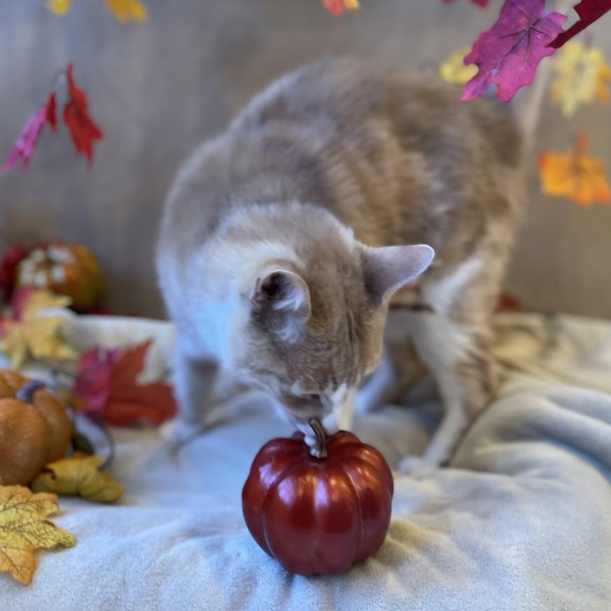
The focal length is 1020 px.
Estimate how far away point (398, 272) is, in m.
0.619
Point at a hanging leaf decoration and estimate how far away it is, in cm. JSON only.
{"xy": [513, 45], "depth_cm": 57.6}
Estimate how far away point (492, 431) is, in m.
0.789
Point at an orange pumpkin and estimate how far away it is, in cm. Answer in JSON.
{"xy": [63, 273], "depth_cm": 92.4}
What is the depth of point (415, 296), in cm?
82.5
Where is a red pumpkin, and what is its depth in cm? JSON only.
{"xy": [318, 503], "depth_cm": 57.5}
